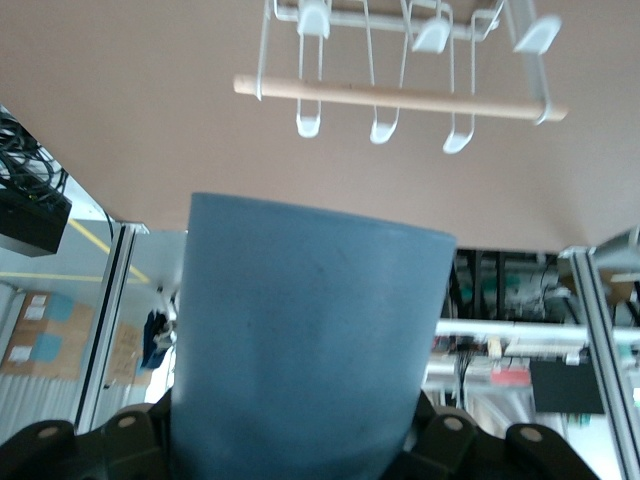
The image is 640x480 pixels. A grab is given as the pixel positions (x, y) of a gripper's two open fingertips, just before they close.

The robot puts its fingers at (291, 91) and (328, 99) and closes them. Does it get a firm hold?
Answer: Yes

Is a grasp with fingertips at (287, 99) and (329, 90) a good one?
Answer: Yes

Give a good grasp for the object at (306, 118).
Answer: [[286, 99], [331, 103]]

